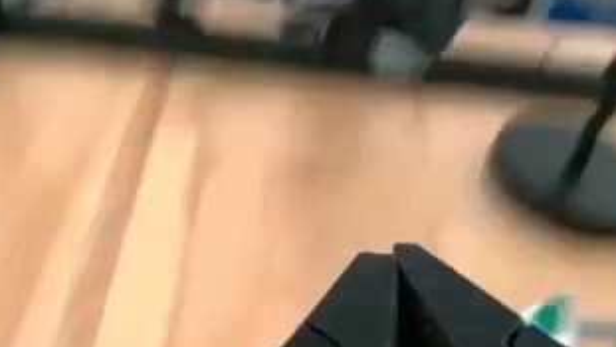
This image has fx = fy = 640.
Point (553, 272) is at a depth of 0.482 meters.
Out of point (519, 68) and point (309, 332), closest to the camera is point (309, 332).
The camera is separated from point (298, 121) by 0.596 meters.
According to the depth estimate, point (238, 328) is 0.411 meters from the camera.
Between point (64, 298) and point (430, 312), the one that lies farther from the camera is point (64, 298).
